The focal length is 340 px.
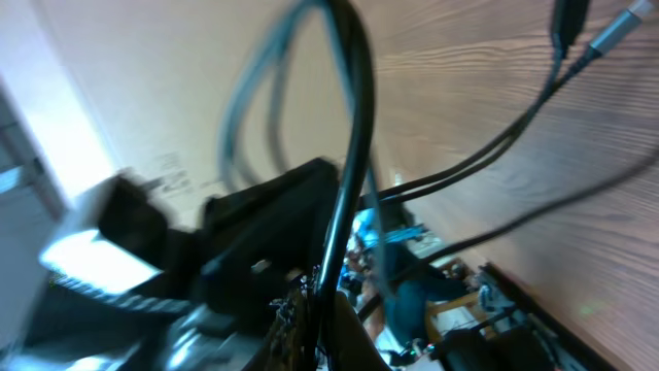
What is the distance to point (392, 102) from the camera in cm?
77.9

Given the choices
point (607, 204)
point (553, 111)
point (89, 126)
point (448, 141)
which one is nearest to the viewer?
point (607, 204)

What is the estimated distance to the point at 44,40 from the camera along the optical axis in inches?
26.52

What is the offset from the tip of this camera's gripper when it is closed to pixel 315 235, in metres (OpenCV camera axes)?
(-0.006, -0.006, 0.092)

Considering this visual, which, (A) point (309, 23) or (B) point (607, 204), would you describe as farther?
(A) point (309, 23)

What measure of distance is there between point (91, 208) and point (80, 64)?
0.74 meters

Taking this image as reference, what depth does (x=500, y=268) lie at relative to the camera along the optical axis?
54.3 centimetres

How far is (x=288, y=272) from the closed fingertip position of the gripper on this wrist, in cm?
10.0

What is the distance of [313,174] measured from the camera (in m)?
0.17

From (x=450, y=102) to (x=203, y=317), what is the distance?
48.3 cm

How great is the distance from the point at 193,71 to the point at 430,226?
66.4 cm

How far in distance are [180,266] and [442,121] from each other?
1.669 feet

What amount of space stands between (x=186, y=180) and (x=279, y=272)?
718mm

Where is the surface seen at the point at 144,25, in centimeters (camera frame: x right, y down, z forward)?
(-39.0, -33.9, 70.9)

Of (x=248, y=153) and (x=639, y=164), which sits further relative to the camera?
(x=248, y=153)

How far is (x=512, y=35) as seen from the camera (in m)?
0.35

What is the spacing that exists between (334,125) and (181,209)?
0.45 meters

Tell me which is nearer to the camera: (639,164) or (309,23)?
(639,164)

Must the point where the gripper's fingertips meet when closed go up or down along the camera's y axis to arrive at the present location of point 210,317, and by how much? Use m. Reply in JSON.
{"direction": "down", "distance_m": 0.031}

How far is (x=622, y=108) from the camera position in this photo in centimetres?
26.5

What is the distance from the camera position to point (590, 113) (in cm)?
29.4

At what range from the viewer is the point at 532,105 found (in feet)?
1.17

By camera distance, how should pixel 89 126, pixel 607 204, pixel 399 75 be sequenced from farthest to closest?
1. pixel 89 126
2. pixel 399 75
3. pixel 607 204

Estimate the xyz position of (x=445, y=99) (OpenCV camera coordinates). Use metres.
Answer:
(0.190, -0.135, 0.535)

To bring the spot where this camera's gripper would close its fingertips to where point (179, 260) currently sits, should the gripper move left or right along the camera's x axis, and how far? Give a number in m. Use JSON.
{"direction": "left", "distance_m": 0.074}

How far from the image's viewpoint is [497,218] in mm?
502

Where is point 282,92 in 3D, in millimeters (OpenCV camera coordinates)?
(-110, -227, 833)
